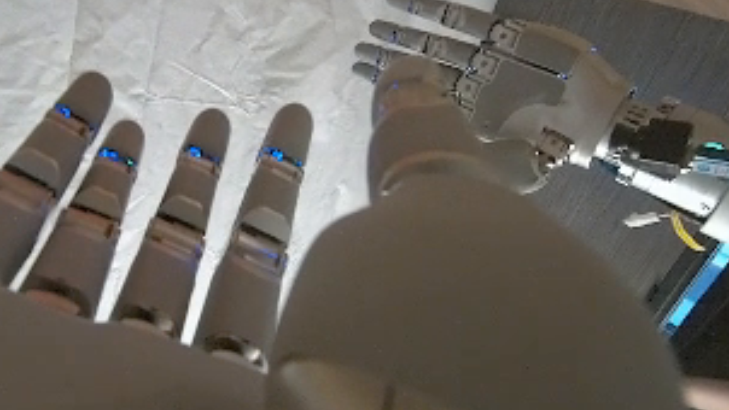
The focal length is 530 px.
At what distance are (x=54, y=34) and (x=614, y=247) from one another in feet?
5.842

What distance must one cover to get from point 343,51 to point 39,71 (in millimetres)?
544

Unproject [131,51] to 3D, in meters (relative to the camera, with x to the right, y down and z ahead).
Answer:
(-0.328, -0.202, 0.697)

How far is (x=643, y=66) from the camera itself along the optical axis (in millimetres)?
1941

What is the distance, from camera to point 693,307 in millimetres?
1901

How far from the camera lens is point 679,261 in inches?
75.11

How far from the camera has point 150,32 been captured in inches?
27.81

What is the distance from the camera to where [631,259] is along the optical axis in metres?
1.935

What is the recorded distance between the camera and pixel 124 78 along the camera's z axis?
2.316ft

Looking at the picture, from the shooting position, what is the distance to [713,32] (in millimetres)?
1826

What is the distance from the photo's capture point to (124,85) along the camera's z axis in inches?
27.98

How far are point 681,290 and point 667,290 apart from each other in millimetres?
34

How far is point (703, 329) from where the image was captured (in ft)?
6.139

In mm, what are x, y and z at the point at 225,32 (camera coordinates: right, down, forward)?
(-216, -247, 796)

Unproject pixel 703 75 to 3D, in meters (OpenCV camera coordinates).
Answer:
(0.934, -0.351, 1.880)
